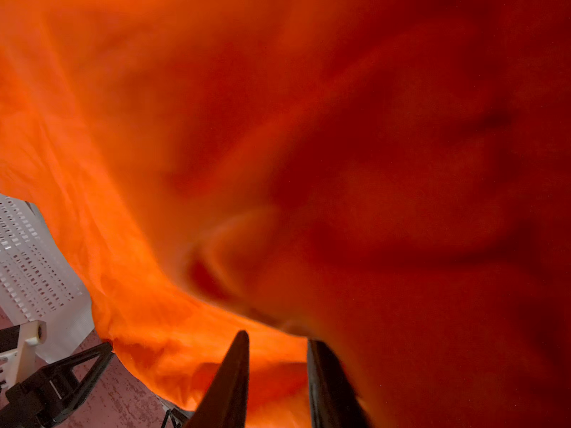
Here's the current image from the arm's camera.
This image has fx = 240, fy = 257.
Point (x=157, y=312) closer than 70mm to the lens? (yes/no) No.
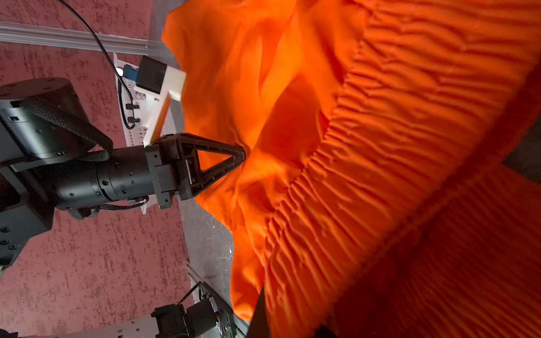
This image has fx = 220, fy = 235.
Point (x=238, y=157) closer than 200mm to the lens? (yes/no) No.
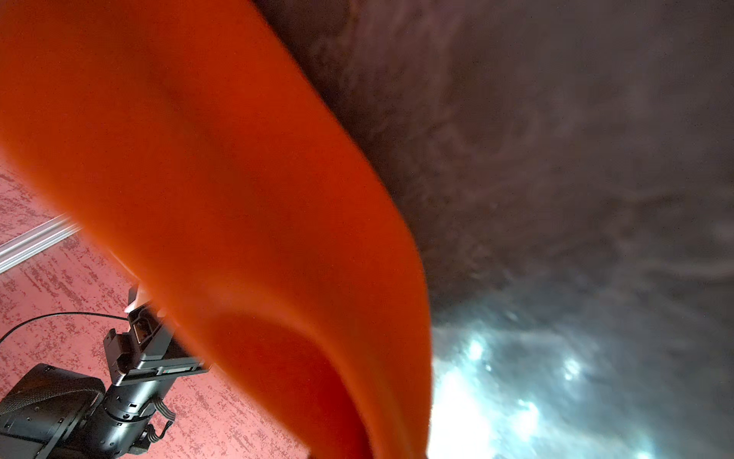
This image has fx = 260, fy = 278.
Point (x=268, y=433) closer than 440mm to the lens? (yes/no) No.
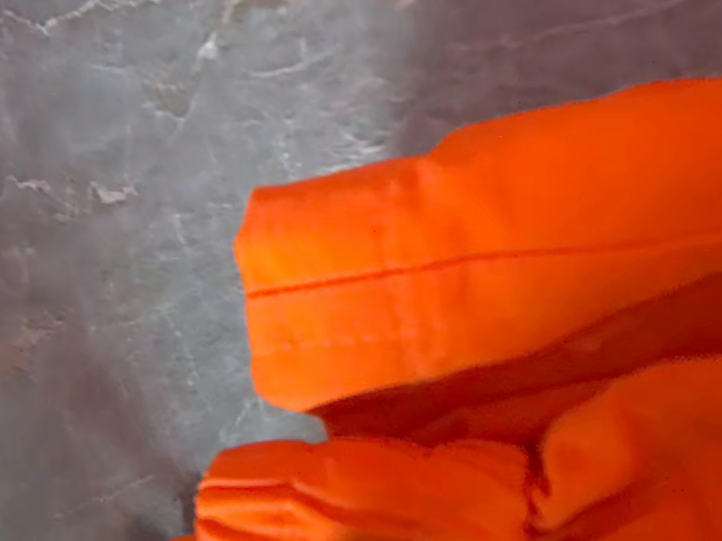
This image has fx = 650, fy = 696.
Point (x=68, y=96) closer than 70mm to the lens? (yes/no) No.
